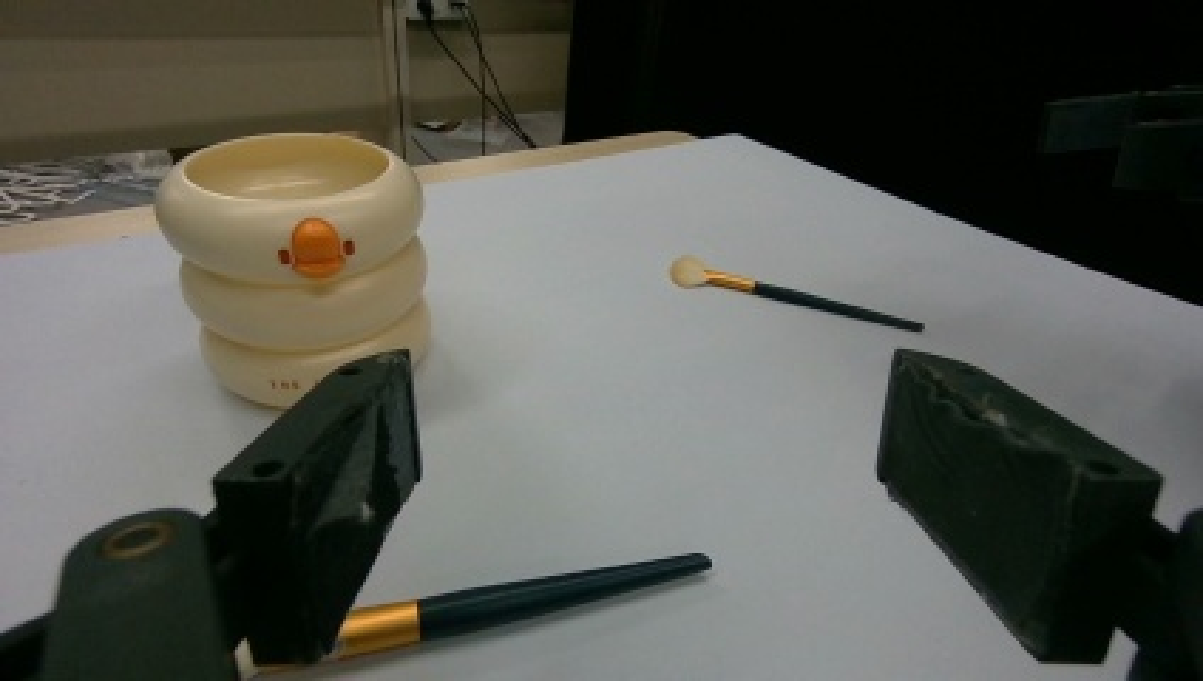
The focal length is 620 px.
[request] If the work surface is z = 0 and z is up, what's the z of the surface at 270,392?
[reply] It's 1.7cm up.
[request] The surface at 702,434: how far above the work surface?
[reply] Its height is 0.0cm.
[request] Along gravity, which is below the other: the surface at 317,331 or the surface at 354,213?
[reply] The surface at 317,331 is lower.
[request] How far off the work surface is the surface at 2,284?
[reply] It's 0.0cm up.
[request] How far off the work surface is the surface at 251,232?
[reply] Its height is 9.1cm.
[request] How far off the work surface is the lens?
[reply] It's 19.7cm up.
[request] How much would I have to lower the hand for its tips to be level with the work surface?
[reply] The drop is 12.8cm.
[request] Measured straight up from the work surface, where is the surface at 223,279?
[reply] It's 6.8cm up.
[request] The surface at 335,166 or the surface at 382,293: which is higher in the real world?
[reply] It's the surface at 335,166.
